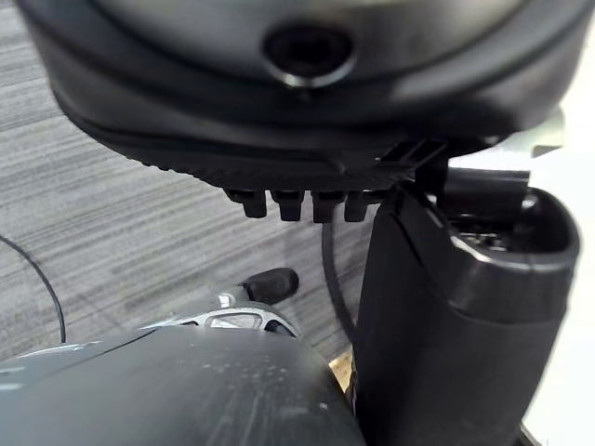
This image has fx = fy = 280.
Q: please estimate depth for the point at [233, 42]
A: 4.0 cm.
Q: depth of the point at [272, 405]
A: 7.5 cm.
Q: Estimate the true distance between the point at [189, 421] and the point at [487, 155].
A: 8.7 cm.
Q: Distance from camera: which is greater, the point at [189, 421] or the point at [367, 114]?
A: The point at [189, 421].
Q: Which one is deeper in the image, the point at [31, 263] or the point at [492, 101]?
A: The point at [31, 263].
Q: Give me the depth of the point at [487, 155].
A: 4.9 cm.
